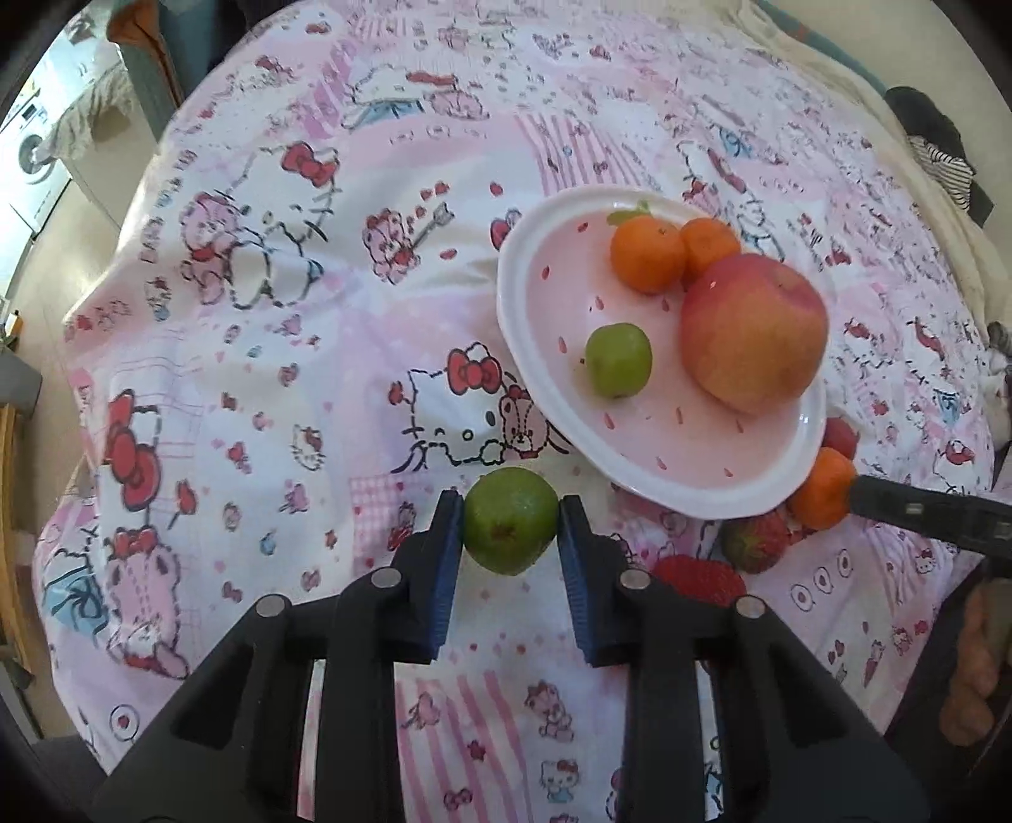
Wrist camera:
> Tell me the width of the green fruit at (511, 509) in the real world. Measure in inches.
~1.1 in
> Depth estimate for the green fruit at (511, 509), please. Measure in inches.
~4.3 in
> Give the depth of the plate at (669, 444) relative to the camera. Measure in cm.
~17.3 cm
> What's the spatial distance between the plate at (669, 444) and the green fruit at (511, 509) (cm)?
~9.9 cm
